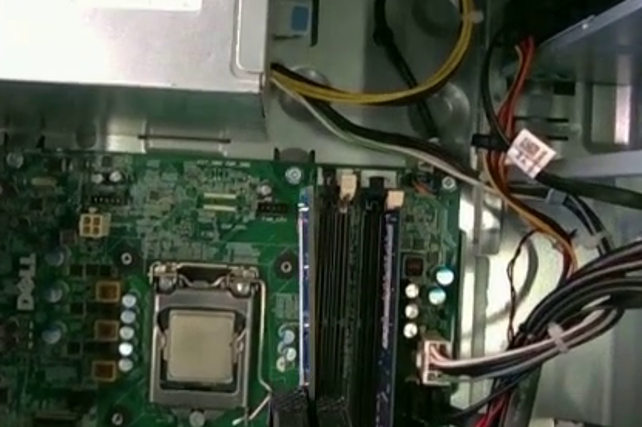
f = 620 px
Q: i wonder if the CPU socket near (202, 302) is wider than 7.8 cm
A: No.
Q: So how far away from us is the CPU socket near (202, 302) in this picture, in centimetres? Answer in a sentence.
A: From the viewpoint of this photo, the CPU socket near (202, 302) is 28.0 cm away.
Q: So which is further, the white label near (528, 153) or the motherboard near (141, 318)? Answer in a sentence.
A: Between the motherboard near (141, 318) and the white label near (528, 153), the one that lies farther from the camera is the motherboard.
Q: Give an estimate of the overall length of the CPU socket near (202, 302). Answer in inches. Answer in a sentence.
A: A ruler laid along the CPU socket near (202, 302) would read about 2.6 in.
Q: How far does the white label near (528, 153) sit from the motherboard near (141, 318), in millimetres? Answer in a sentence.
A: A string stretched from the motherboard near (141, 318) to the white label near (528, 153) would measure 181 mm.
